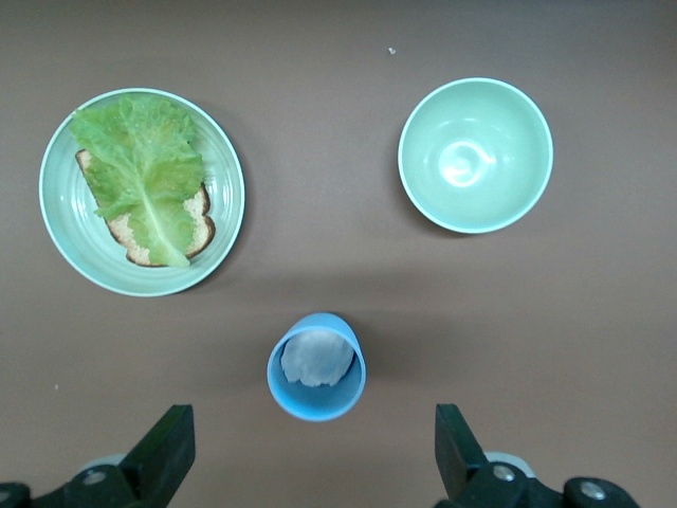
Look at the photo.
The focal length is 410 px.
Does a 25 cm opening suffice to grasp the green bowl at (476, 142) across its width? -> yes
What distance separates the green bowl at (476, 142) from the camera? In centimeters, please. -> 39.6 cm
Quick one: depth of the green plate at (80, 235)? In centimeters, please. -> 40.8 cm
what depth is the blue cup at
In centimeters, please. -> 36.1 cm
